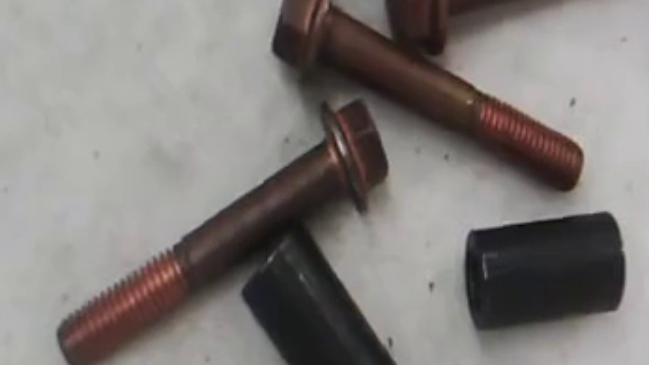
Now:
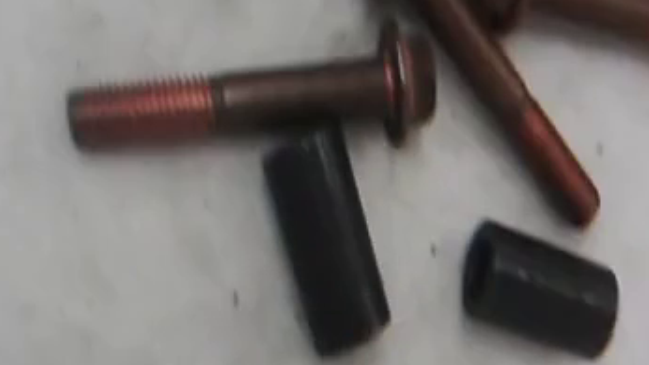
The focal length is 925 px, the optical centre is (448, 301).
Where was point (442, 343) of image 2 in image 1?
[470, 362]
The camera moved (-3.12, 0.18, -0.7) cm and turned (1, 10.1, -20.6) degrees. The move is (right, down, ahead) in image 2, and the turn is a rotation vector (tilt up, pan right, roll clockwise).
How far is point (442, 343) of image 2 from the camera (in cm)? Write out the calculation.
Match in image 1: (470, 362)
Lens distortion: small
With the camera's turn undone = (470, 362) rotated by (-1, -10.1, 20.6) degrees = (283, 353)
Parallax in x = 283 - 442 = -159 px
Pixels from centre = 283 - 448 = -165 px
Depth = (focal length * move right - pixels from centre * move ahead) / parallax = (925 * (-3.12) - (-165) * (-0.7)) / (-159) = (-2886 - 115.5) / (-159) = -3001.5 / (-159) = 18.9 cm
